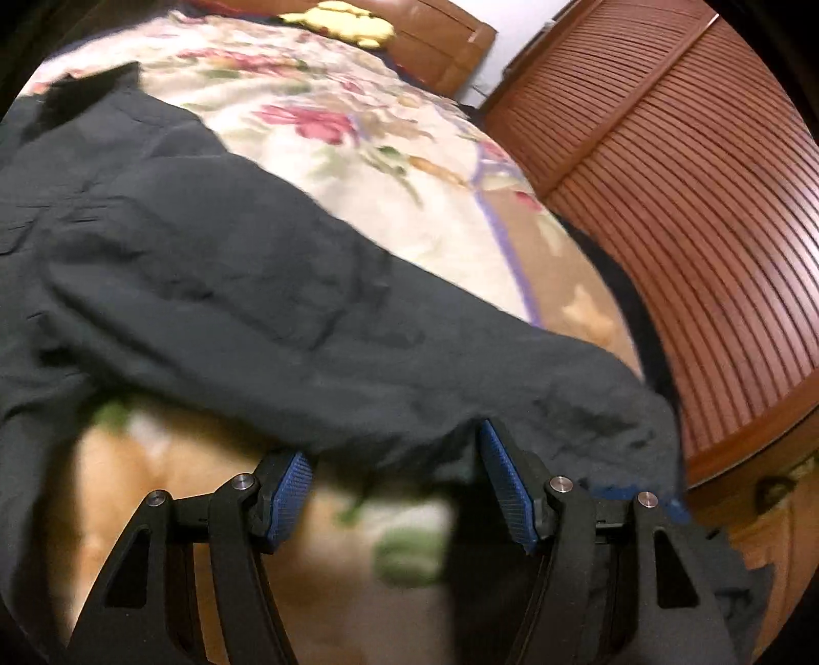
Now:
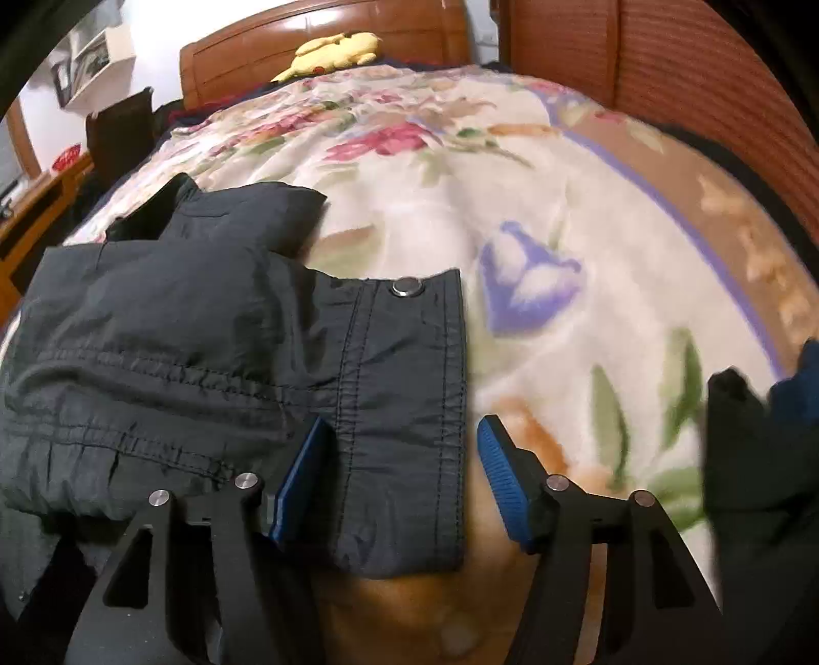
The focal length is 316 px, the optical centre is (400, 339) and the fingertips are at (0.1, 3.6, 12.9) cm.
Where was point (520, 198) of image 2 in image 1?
[387, 227]
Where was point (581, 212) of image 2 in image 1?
[436, 263]
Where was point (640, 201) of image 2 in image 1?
[502, 279]
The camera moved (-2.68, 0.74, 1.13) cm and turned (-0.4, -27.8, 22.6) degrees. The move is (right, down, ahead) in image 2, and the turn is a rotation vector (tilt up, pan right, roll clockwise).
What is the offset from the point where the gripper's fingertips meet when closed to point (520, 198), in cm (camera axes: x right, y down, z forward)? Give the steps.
Same point in image 1: (387, 227)
Lens distortion: too large to triangulate
Depth ≈ 22.8 cm
Right of the camera ≈ 9.9 cm
Down from the camera ≈ -11.7 cm
Offset = (right, down, depth) − fingertips = (9.9, -11.7, 22.8) − (0.1, 3.6, 12.9) = (9.8, -15.3, 9.9) cm
Is that point where the fingertips would close? no
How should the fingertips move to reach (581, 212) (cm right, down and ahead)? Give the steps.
Same point in image 1: (436, 263)
Lens distortion: too large to triangulate
Depth ≈ 20.4 cm
Right of the camera ≈ 14.2 cm
Down from the camera ≈ -10.0 cm
Offset = (right, down, depth) − fingertips = (14.2, -10.0, 20.4) − (0.1, 3.6, 12.9) = (14.1, -13.6, 7.5) cm
Is that point where the fingertips would close? no
